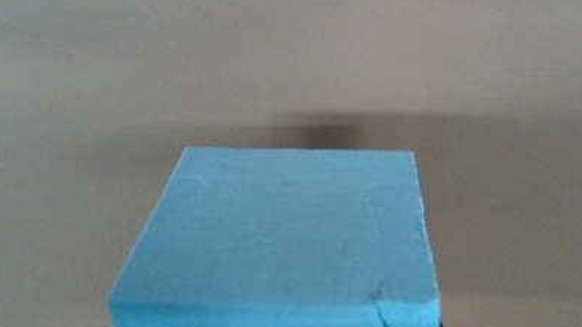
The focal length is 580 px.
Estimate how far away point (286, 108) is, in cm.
18.4
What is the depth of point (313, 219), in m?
0.126
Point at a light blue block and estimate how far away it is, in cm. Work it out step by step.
Pixel: (276, 293)
Opposite edges: (110, 301), (439, 301)
Apparent size = 439 − 110 = 329 px
True size ≈ 6.1 cm
Depth = focal length × true size ÷ apparent size = 580 × 6.1 ÷ 329 = 10.8 cm
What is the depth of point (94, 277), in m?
0.213
